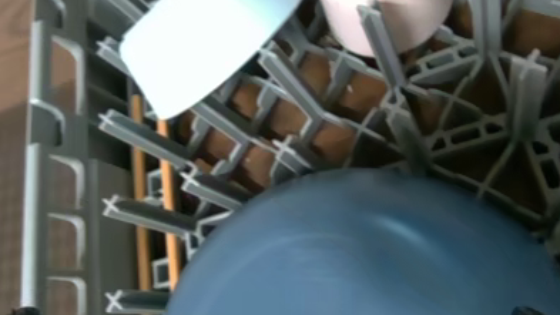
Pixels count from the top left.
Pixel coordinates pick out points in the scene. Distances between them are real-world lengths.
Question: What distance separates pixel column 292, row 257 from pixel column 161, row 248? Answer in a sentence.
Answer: Going straight from pixel column 292, row 257 to pixel column 161, row 248 covers 169 mm.

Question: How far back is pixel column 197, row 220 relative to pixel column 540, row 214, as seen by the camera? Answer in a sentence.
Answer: The offset in depth of pixel column 197, row 220 relative to pixel column 540, row 214 is 79 mm.

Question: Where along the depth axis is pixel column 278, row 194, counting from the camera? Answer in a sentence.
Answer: The distance between the lens and pixel column 278, row 194 is 203 mm.

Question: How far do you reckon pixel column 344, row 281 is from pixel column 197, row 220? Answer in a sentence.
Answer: In the real scene, pixel column 344, row 281 and pixel column 197, row 220 are separated by 161 mm, point to point.

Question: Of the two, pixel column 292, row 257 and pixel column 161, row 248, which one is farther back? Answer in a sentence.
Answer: Comparing how far pixel column 292, row 257 and pixel column 161, row 248 are from the camera, the farther is pixel column 161, row 248.

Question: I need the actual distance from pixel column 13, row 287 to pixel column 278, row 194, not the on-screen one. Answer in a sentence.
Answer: distance from pixel column 13, row 287 to pixel column 278, row 194 is roughly 310 mm

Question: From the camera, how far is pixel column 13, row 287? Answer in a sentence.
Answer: The camera sees pixel column 13, row 287 at a depth of 387 mm.

